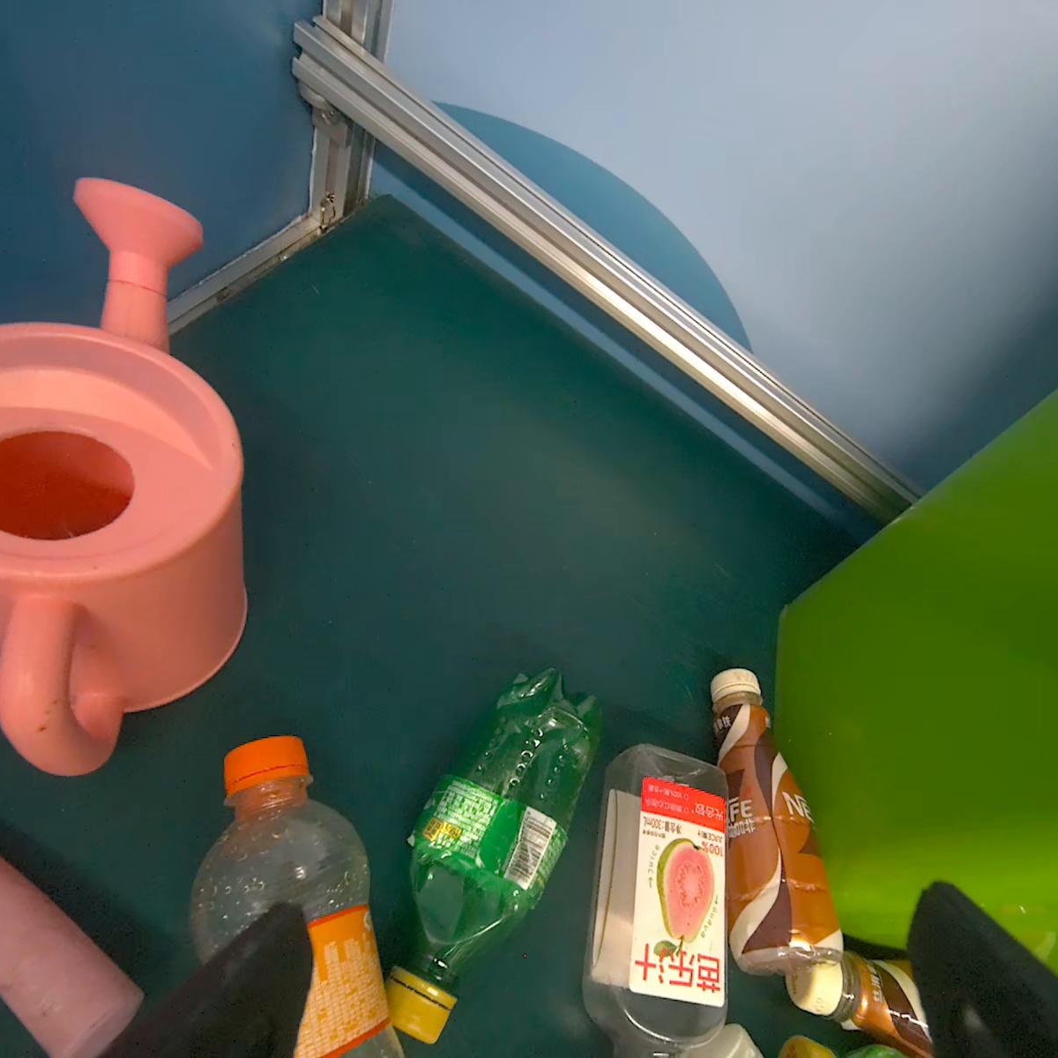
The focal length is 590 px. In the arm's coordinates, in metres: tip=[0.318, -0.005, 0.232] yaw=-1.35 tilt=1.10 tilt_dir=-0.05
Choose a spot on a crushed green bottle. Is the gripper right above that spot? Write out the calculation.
Crushed green bottle: at (492, 828)
Spot straight below the gripper: (380, 974)
Offset right in the image: about 0.042 m
Offset up in the image: about 0.054 m
Image right, in the arm's axes = (cos(yaw), sin(yaw)) = (cos(-1.35), sin(-1.35)) = (0.219, -0.976)
Image up, in the arm's axes = (-sin(yaw), cos(yaw)) = (0.976, 0.219)
Move = offset right * image right + offset up * image up = 0.042 * (0.219, -0.976) + 0.054 * (0.976, 0.219) = (0.062, -0.029) m
Goal = tip + move = (0.318, -0.005) + (0.062, -0.029) = (0.380, -0.034) m
Length of the move = sqrt(0.062^2 + (-0.029)^2) = 0.068 m
Lined up (within 0.02 m)? 0.068 >= 0.02, so no
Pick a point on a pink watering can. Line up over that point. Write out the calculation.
Pink watering can: at (45, 453)
Spot straight below the gripper: (380, 974)
Offset right in the image: about -0.143 m
Offset up in the image: about 0.134 m
Image right, in the arm's axes = (cos(yaw), sin(yaw)) = (cos(-1.35), sin(-1.35)) = (0.219, -0.976)
Image up, in the arm's axes = (-sin(yaw), cos(yaw)) = (0.976, 0.219)
Move = offset right * image right + offset up * image up = -0.143 * (0.219, -0.976) + 0.134 * (0.976, 0.219) = (0.099, 0.169) m
Goal = tip + move = (0.318, -0.005) + (0.099, 0.169) = (0.417, 0.164) m
Length of the move = sqrt(0.099^2 + 0.169^2) = 0.196 m
Lined up to begin with (within 0.02 m)? 0.196 >= 0.02, so no
